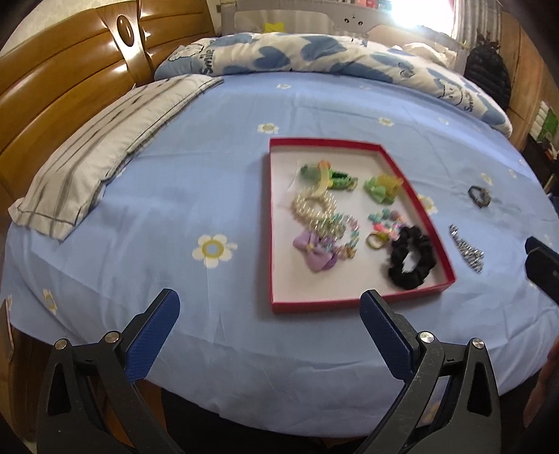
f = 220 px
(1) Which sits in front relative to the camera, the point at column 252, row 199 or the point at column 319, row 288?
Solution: point at column 319, row 288
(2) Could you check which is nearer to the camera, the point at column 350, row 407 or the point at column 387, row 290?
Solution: point at column 350, row 407
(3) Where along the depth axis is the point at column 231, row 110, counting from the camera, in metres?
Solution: 0.491
